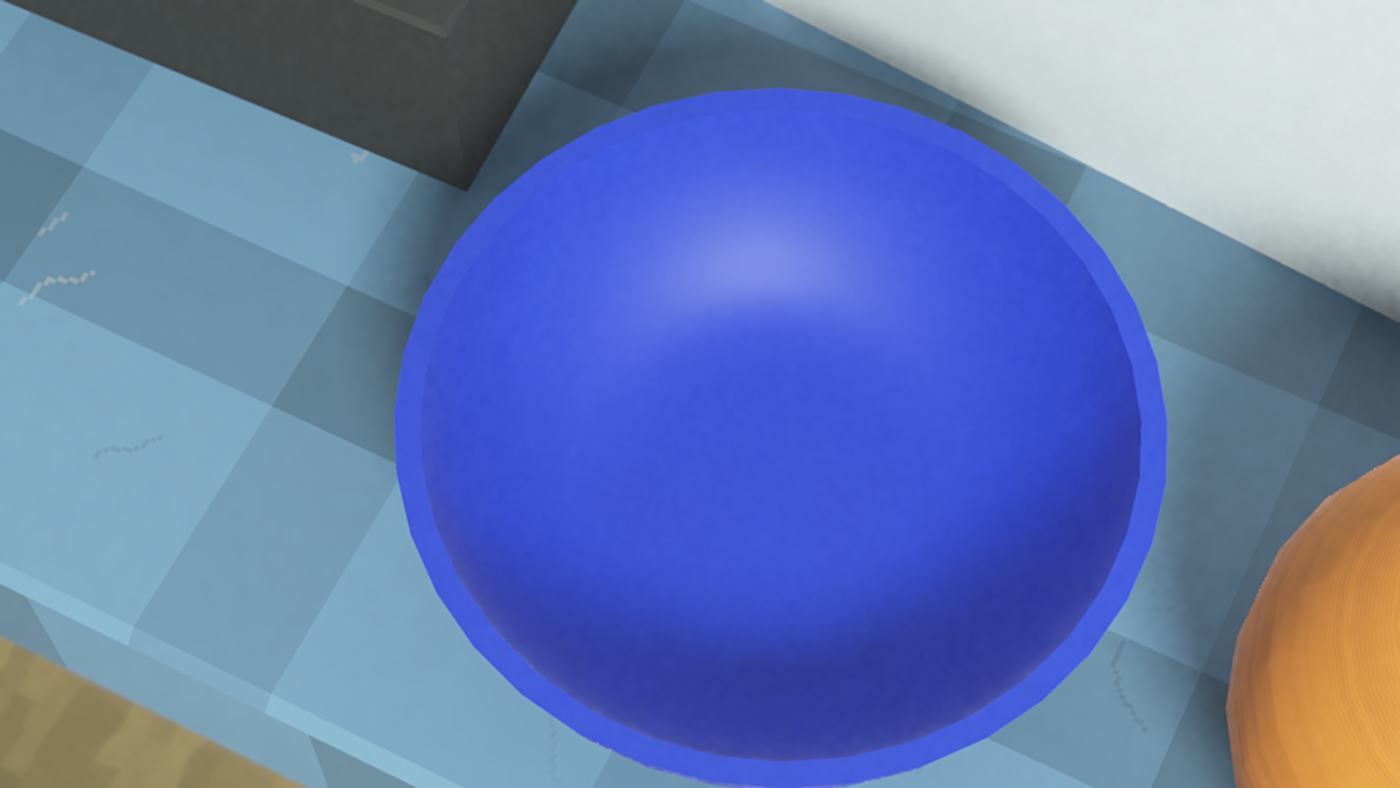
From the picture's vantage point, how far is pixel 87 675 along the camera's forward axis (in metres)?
0.357

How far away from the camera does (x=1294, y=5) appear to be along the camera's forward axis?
31.1 cm

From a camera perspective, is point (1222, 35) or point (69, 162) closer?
point (1222, 35)

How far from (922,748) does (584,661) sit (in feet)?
0.146

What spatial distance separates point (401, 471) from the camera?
0.311 m

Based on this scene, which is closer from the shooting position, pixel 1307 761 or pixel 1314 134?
pixel 1307 761

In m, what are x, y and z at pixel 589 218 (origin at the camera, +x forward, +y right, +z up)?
(0.336, -0.014, 0.022)

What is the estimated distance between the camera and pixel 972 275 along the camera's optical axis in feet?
1.110

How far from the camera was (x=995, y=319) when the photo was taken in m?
0.338

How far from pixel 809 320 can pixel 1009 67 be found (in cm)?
4.3

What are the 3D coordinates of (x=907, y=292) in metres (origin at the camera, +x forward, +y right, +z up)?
(0.343, 0.026, 0.013)

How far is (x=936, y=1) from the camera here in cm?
35.0

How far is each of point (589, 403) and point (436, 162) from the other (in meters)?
0.041

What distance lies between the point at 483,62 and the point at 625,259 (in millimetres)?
31

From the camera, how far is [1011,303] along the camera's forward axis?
336 millimetres

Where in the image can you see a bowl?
(780, 438)

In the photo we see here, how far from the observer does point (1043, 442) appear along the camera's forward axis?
33.2cm
